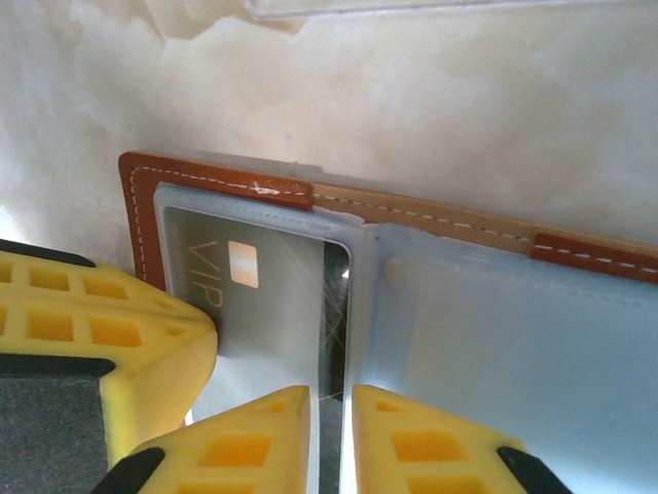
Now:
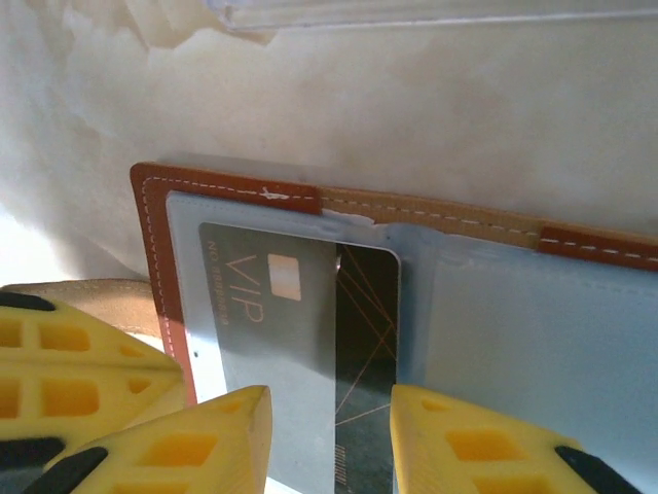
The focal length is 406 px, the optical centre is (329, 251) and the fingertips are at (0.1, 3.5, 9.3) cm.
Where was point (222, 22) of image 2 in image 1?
[247, 9]
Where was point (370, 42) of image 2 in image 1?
[412, 30]
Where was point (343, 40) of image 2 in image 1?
[383, 29]
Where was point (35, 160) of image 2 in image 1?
[34, 158]
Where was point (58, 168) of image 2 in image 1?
[58, 166]
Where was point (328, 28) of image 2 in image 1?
[364, 14]
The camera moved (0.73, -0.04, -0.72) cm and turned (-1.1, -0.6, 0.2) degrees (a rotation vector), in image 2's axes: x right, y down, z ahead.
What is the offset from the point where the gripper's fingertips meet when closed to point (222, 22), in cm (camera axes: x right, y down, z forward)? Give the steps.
In image 1: (247, 9)
Lens distortion: small
With the camera's turn undone = (247, 9) rotated by (1.1, 0.6, -0.2) degrees = (250, -1)
Parallax in x = 250 - 222 = 28 px
Pixels from centre = 250 - 329 = -79 px
Depth = (focal length * move right - pixels from centre * move ahead) / parallax = (406 * 0.73 - (-79) * (-0.72)) / 28 = (296.38 - 56.88) / 28 = 239.5 / 28 = 8.6 cm
Right of the camera = (x - centre x) * depth / focal length = (222 - 329) * 8.6 / 406 = -2.3 cm
Down from the camera = (y - centre y) * depth / focal length = (22 - 251) * 8.6 / 406 = -4.9 cm
From the fingertips = (right, down, depth) - fingertips = (-2.3, -4.9, 8.6) - (0.1, 3.5, 9.3) = (-2.4, -8.4, -0.7) cm
Would the fingertips close on that exact spot? no
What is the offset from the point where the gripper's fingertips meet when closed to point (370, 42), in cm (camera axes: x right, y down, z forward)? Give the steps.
In image 1: (412, 30)
Lens distortion: small
With the camera's turn undone = (412, 30) rotated by (1.1, 0.6, -0.2) degrees = (417, 19)
Parallax in x = 417 - 370 = 47 px
Pixels from centre = 417 - 329 = 88 px
Depth = (focal length * move right - pixels from centre * move ahead) / parallax = (406 * 0.73 - 88 * (-0.72)) / 47 = (296.38 - (-63.36)) / 47 = 359.74 / 47 = 7.7 cm
Right of the camera = (x - centre x) * depth / focal length = (370 - 329) * 7.7 / 406 = 0.8 cm
Down from the camera = (y - centre y) * depth / focal length = (42 - 251) * 7.7 / 406 = -4.0 cm
From the fingertips = (right, down, depth) - fingertips = (0.8, -4.0, 7.7) - (0.1, 3.5, 9.3) = (0.7, -7.5, -1.6) cm
Would the fingertips close on that exact spot? no
